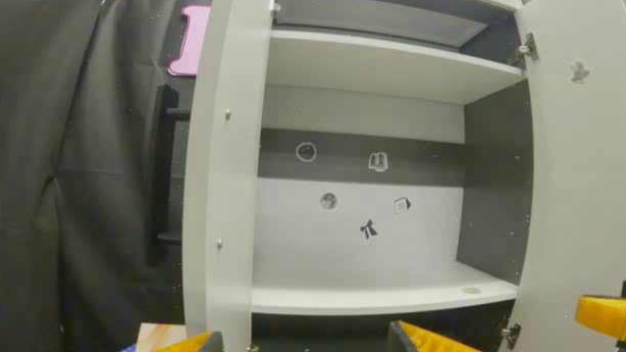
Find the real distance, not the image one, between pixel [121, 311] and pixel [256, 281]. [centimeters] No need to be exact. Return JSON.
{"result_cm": 50}
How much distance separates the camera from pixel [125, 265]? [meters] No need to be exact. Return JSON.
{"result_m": 0.74}
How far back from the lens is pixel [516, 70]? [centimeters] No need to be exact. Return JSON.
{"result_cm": 49}
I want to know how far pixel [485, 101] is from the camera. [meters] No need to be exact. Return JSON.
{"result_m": 0.64}
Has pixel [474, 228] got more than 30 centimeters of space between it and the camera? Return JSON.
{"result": true}
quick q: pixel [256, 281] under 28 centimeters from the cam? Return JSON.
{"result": false}
